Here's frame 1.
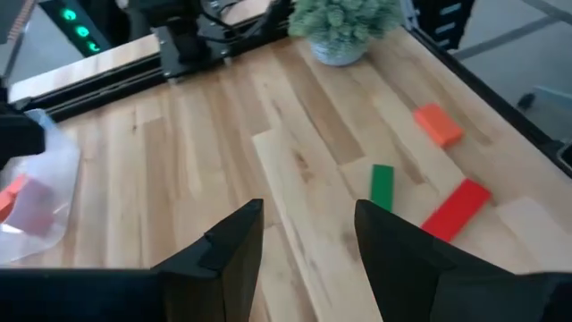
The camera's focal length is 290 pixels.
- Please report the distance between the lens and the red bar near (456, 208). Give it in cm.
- 30.3 cm.
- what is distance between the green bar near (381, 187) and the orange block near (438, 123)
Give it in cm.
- 11.8 cm.
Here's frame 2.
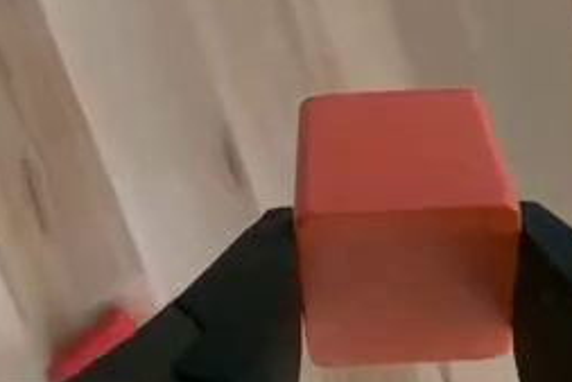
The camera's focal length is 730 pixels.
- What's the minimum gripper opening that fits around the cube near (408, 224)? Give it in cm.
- 2.9 cm.
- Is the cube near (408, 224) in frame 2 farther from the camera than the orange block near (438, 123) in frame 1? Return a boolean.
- False
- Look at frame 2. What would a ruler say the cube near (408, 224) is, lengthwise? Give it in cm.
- 4.1 cm.
